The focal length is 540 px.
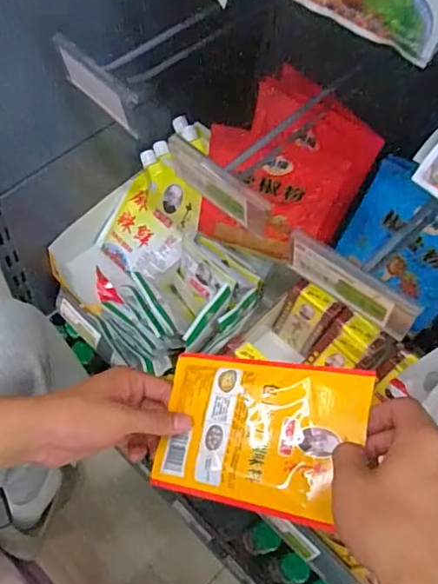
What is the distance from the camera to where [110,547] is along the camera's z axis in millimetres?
949

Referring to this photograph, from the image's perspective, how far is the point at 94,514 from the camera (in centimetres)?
97.1

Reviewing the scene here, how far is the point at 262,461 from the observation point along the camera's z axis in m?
0.415

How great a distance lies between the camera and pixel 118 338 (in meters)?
0.612

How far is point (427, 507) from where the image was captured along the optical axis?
0.984 ft

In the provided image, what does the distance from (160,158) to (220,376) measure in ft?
1.264

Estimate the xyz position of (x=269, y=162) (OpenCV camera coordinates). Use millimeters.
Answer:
(42, -114, 503)

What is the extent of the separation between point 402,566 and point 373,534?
0.021 metres

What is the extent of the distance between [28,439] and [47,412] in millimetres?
27

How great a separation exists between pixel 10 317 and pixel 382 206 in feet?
1.182

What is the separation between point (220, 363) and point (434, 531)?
21.7cm

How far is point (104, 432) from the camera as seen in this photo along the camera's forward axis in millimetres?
422

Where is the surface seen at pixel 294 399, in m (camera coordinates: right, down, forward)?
(0.056, 0.086, 0.426)

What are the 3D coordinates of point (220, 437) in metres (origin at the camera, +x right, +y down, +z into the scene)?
(-0.002, 0.120, 0.435)

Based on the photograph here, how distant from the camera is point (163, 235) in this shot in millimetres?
745

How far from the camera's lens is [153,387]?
18.82 inches

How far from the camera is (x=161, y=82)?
0.669 metres
